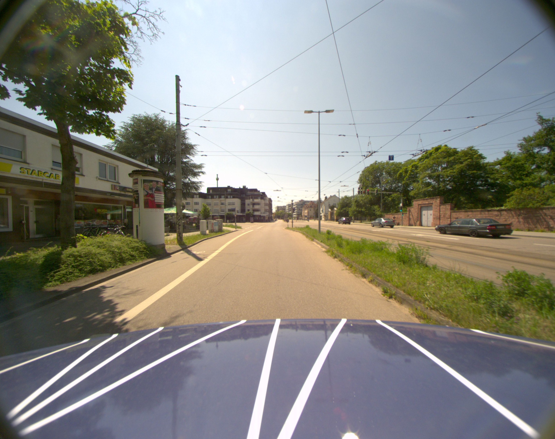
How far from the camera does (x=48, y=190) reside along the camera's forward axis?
11215 mm

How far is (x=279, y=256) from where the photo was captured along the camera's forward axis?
8525 millimetres

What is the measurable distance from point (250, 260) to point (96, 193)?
13968 mm

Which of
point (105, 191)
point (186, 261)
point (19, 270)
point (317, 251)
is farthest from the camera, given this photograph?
point (105, 191)

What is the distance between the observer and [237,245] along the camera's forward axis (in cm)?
1288

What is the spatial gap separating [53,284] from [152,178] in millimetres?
6319

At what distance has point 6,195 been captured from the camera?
10897 millimetres

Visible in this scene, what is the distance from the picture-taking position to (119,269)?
6.59 meters

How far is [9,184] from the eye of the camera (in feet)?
31.5

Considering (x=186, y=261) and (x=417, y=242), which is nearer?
(x=186, y=261)

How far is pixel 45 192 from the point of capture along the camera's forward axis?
1236 cm

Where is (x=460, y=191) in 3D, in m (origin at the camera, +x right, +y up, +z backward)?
(26.73, 4.49, -28.58)

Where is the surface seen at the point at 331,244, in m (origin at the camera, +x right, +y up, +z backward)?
(2.89, -1.22, -10.54)

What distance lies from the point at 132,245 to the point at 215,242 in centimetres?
717

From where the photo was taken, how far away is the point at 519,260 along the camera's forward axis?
291 inches

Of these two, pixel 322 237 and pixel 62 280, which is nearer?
pixel 62 280

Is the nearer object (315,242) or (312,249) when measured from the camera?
(312,249)

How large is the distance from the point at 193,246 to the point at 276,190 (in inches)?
1204

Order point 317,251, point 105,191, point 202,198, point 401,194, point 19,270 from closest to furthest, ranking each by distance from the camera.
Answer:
point 19,270 → point 317,251 → point 105,191 → point 401,194 → point 202,198

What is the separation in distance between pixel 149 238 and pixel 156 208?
1578 millimetres

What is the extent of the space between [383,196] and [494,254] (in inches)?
1511

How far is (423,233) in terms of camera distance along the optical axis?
19.0 m

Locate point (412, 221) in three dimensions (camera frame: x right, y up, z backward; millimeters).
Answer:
(20338, -50, -29631)
